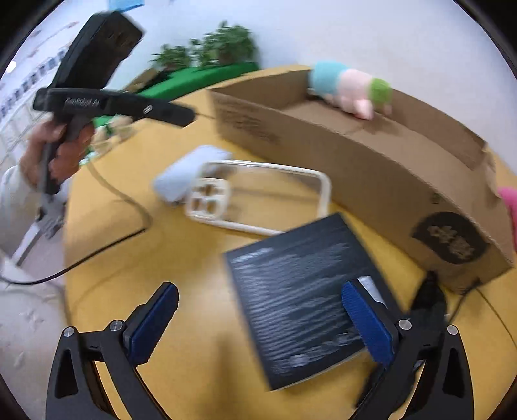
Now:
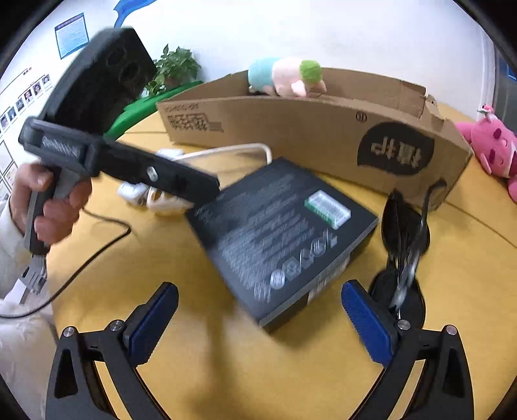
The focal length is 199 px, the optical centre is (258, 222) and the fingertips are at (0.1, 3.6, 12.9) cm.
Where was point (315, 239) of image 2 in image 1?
[344, 334]
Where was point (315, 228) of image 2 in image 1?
[347, 322]
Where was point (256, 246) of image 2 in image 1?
[290, 321]
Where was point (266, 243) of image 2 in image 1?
[300, 322]
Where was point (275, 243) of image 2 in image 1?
[311, 327]
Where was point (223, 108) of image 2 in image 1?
[281, 122]
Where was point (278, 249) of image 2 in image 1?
[310, 331]
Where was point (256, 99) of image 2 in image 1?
[319, 127]
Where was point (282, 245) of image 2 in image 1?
[315, 329]
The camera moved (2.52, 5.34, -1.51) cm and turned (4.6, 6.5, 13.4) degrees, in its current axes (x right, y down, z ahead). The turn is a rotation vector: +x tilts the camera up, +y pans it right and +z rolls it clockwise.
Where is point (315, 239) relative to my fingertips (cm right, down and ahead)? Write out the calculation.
Same point in image 1: (344, 334)
Lens distortion: too large to triangulate
Depth by eye ≈ 11.9 cm
Right of the camera = (x - centre x) · depth / focal length = (315 - 258) · 11.9 / 199 = 3.4 cm
Down from the camera = (y - centre y) · depth / focal length = (239 - 222) · 11.9 / 199 = 1.0 cm
Offset = (right, down, depth) - fingertips = (3.4, 1.0, 11.9) - (0.1, 3.6, 12.9) = (3.3, -2.6, -1.0) cm
Between the fingers? no
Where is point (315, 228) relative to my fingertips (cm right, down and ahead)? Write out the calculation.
Same point in image 1: (347, 322)
Lens distortion: too large to triangulate
Depth by eye ≈ 12.4 cm
Right of the camera ≈ 3.7 cm
Down from the camera ≈ 0.4 cm
Offset = (right, down, depth) - fingertips = (3.7, 0.4, 12.4) - (0.1, 3.6, 12.9) = (3.6, -3.2, -0.5) cm
Between the fingers? no
